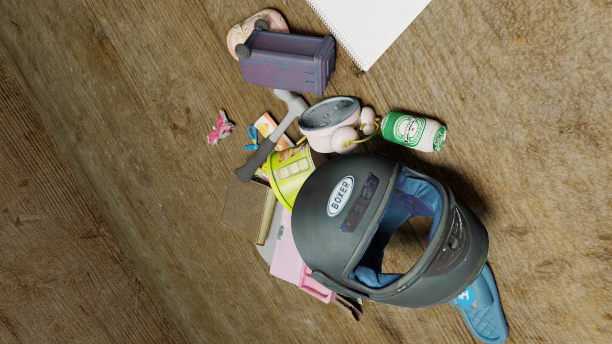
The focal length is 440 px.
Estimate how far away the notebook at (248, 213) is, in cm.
113.5
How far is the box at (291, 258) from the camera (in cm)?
99.6
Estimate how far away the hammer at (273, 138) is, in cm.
99.7
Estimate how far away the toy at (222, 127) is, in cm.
115.2
